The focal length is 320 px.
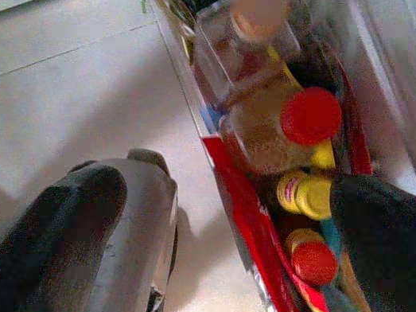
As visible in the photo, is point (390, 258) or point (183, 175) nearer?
point (390, 258)

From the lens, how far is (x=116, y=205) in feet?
0.333

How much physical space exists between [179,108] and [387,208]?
1.819 ft

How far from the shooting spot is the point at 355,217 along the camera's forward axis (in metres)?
0.088

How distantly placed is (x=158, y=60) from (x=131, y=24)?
85 millimetres

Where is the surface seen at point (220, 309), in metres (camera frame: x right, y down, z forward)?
(0.023, 0.299, 0.622)

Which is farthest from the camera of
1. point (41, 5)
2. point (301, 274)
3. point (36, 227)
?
point (41, 5)

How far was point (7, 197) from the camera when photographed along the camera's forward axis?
59.4 centimetres

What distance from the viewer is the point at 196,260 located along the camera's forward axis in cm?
62.8

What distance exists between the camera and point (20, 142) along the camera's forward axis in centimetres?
59.6

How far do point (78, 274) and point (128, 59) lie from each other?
58.9 cm

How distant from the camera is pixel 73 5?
59.7 cm

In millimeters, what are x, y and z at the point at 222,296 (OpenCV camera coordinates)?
(28, 274, 623)

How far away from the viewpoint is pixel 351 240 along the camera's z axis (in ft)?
0.297

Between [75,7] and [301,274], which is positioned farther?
[75,7]

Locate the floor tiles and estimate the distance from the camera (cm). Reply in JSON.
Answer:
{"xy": [69, 69], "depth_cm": 60.2}

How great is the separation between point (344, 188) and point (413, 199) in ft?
0.065

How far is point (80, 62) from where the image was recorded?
0.603 m
